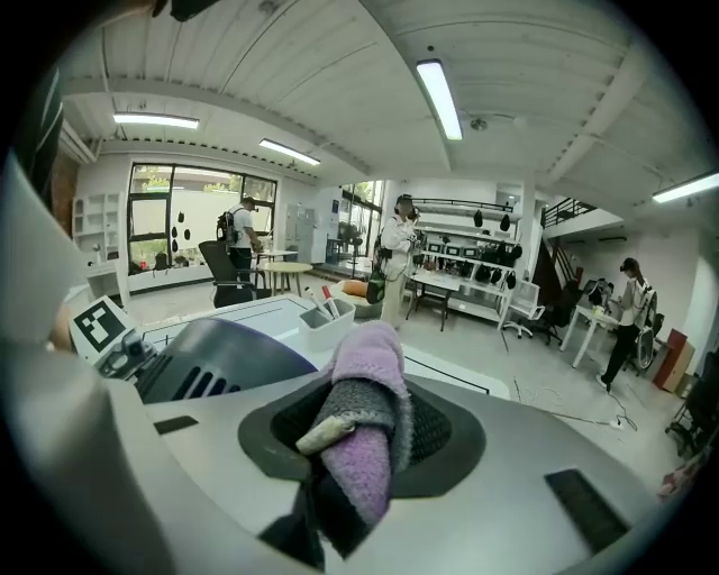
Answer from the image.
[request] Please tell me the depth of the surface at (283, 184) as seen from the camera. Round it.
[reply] The image puts the surface at (283, 184) at a depth of 3.9 m.
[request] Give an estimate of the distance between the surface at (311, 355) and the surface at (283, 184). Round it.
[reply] Measured point to point, the surface at (311, 355) and the surface at (283, 184) are 5.1 m apart.
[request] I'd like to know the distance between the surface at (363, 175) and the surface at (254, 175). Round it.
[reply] The segment joining the surface at (363, 175) and the surface at (254, 175) has a length of 2.8 m.
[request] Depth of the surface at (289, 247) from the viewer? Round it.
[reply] Looking through the camera, the surface at (289, 247) is about 4.3 m away.
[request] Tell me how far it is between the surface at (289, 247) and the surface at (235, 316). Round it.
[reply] As the crow flies, the surface at (289, 247) to the surface at (235, 316) is 4.3 m.
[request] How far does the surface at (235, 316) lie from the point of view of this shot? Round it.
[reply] Measured from the camera, the surface at (235, 316) is 0.5 m away.
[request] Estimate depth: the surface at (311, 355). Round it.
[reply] Relative to the camera, the surface at (311, 355) sits at a depth of 0.4 m.
